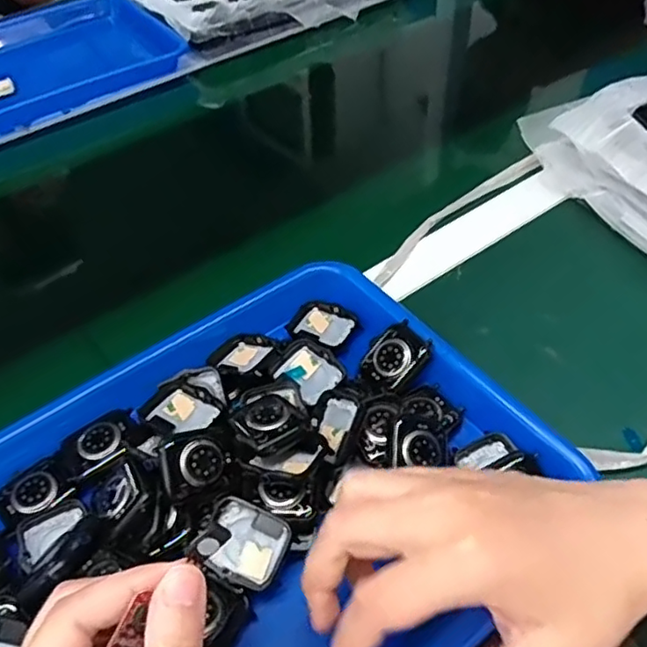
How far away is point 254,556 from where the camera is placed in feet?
1.026

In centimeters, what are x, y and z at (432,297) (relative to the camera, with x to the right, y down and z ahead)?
(8.2, -2.0, 47.2)

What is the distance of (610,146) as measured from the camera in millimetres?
478

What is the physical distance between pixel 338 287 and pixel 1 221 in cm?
84.9

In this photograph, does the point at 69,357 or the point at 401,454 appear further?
the point at 69,357

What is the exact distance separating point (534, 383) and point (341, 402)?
14.5cm

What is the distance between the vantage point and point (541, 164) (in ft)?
1.778

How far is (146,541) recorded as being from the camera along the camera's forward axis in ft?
1.029

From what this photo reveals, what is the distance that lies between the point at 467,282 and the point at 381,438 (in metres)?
0.177

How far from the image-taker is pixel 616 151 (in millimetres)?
475

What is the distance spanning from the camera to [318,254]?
1.187 meters

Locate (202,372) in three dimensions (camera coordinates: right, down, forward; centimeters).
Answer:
(-7.4, 3.0, 38.0)

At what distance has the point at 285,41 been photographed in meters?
0.768

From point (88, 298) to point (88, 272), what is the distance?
0.154ft

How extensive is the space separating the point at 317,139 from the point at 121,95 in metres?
1.327

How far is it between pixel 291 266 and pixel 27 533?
2.912 ft

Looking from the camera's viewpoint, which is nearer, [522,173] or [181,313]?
[522,173]

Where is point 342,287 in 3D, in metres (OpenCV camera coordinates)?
(0.013, -0.025, 0.431)

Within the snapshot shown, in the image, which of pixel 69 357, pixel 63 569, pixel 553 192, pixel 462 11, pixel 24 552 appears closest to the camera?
pixel 63 569

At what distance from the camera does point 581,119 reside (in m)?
0.498

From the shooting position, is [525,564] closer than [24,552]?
Yes

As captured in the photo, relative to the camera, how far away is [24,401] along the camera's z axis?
108.6 cm

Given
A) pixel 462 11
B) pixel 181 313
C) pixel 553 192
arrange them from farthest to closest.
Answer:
pixel 181 313 → pixel 462 11 → pixel 553 192
